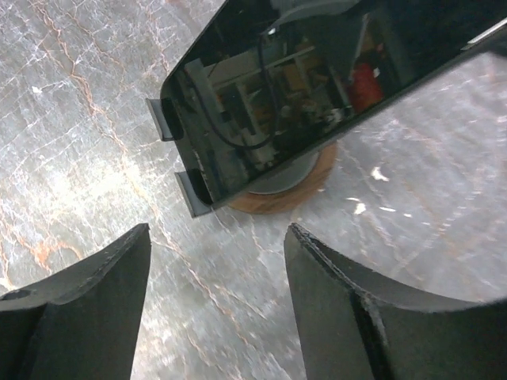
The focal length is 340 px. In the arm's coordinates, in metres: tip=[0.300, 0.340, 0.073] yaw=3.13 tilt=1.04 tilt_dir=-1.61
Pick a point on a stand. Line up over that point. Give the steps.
Stand: at (287, 188)
Spot straight below the gripper: (214, 233)
Offset right in the image ≈ 0.044 m
Offset up in the image ≈ 0.027 m
Image right, in the arm's axes = (cos(yaw), sin(yaw)) = (cos(3.13), sin(3.13)) = (-1.000, 0.012)
Image up, in the arm's axes = (-sin(yaw), cos(yaw)) = (-0.012, -1.000)
Move = offset right × image right + offset up × image up = 0.044 × (-1.000, 0.012) + 0.027 × (-0.012, -1.000) = (-0.044, -0.026) m
New position = tip + move = (0.300, 0.340) + (-0.044, -0.026) = (0.256, 0.314) m
Length of the move = √((-0.044)² + (-0.026)²) = 0.051 m
Lined up before the move (within 0.02 m)? 0.051 ≥ 0.02, so no
